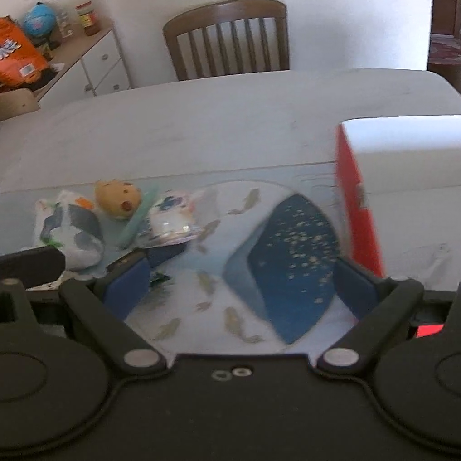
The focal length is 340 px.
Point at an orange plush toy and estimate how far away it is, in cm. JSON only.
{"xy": [116, 196], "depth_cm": 40.5}
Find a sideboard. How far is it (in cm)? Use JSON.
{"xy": [86, 63], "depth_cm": 103.0}
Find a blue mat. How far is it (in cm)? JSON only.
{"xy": [282, 261], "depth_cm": 35.6}
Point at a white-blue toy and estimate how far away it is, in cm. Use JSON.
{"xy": [171, 219], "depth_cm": 36.5}
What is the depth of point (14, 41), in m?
0.672
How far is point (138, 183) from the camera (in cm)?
48.8
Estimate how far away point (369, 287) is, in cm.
9.7
